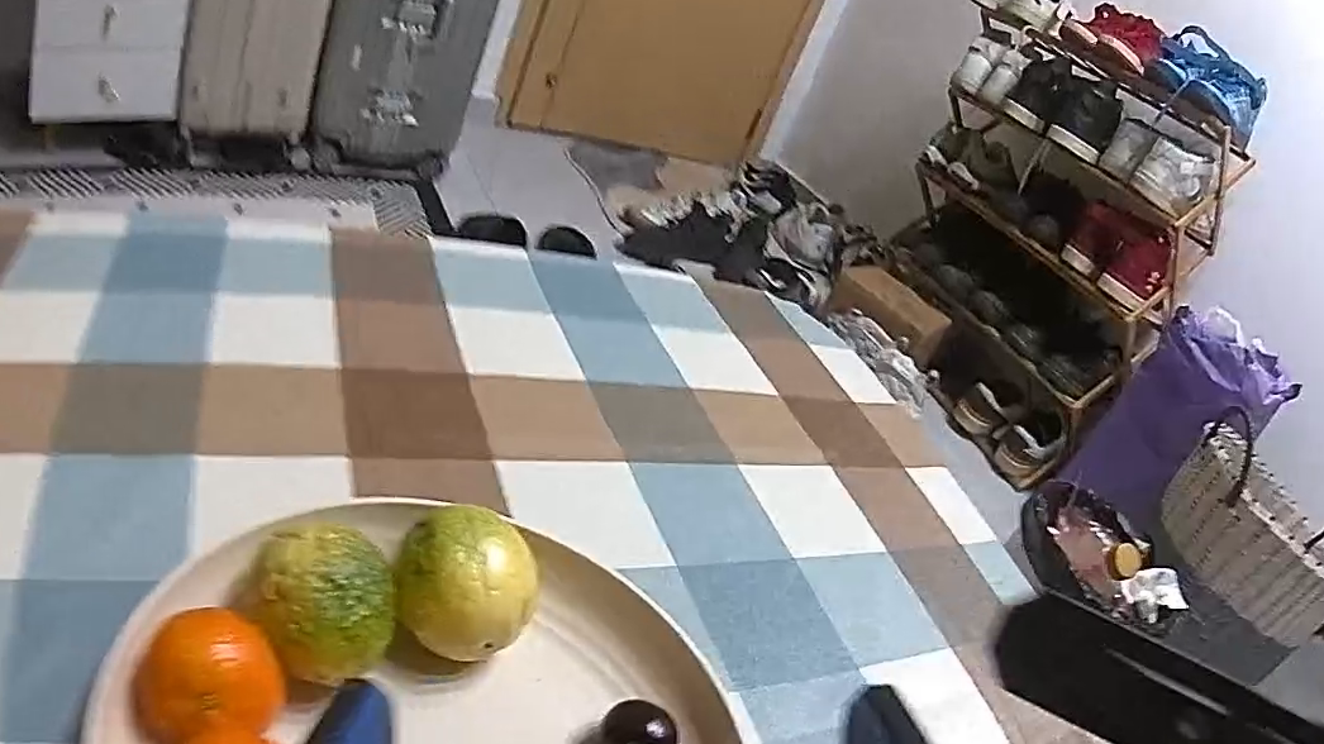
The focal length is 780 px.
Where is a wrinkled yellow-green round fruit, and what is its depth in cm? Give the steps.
Position in the image: (465, 576)
Opposite edges: (467, 505), (467, 662)
Size in pixels = 662 - 505 = 157 px
True size ~ 5.6 cm
Depth = focal length * true size / size in pixels = 780 * 5.6 / 157 = 27.8 cm
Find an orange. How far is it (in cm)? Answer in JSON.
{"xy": [212, 667], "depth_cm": 20.4}
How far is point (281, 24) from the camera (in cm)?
136.3
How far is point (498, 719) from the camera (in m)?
0.274
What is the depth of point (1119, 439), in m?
1.382
